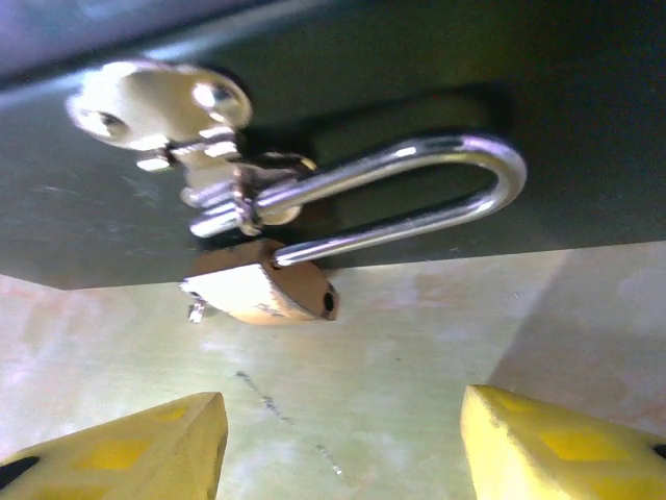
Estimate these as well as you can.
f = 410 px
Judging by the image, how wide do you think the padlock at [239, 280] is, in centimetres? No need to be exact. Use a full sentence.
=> The real width of the padlock at [239, 280] is roughly 4 cm.
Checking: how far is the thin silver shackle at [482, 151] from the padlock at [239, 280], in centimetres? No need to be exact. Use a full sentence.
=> The estimated distance from the padlock at [239, 280] to the thin silver shackle at [482, 151] is 6 cm.
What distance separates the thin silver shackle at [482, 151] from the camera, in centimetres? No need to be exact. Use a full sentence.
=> The thin silver shackle at [482, 151] lies at roughly 5 cm from the camera.
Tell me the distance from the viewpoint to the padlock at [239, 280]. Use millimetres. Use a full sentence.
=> Relative to the camera, the padlock at [239, 280] sits at a depth of 92 mm.
